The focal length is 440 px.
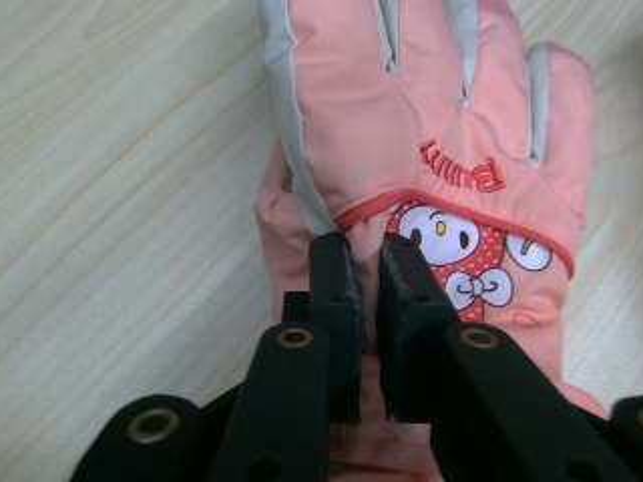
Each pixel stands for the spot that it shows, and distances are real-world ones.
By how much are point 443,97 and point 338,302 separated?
65 mm

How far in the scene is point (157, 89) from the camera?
0.16 meters

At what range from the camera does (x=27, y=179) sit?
0.15 m

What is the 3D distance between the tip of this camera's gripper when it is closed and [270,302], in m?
0.04

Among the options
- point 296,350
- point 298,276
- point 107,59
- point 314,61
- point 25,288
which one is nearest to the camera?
point 296,350

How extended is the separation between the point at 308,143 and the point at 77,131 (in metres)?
0.10

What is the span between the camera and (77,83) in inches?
6.40

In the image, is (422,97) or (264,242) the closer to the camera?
(422,97)

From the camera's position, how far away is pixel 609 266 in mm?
141

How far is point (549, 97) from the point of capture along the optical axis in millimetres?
114

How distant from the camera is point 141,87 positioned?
0.16m

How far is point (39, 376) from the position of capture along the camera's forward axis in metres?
0.14

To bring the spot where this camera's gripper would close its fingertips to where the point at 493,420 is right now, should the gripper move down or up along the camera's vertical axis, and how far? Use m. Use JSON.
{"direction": "down", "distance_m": 0.016}

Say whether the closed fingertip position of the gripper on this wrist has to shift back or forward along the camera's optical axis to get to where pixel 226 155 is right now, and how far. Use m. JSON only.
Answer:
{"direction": "forward", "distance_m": 0.041}

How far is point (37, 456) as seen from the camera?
0.422ft

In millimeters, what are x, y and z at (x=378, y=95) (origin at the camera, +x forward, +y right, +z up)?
(106, 14, 35)

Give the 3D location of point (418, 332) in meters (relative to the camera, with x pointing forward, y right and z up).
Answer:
(0.078, 0.018, -0.016)

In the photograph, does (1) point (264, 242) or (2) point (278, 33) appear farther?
(1) point (264, 242)

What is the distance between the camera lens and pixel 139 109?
15.9cm

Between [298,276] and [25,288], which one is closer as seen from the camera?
[298,276]

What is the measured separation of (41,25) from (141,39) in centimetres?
4.2

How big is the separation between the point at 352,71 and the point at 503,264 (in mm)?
58

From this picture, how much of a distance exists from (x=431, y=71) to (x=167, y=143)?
0.309 ft

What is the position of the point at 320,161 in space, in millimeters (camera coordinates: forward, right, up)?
(101, 0, 18)

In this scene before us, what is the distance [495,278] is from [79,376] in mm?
125

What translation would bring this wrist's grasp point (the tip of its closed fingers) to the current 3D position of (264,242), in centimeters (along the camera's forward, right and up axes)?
(2.3, -2.8, 0.6)

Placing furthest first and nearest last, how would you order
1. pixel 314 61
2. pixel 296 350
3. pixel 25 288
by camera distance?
1. pixel 25 288
2. pixel 314 61
3. pixel 296 350
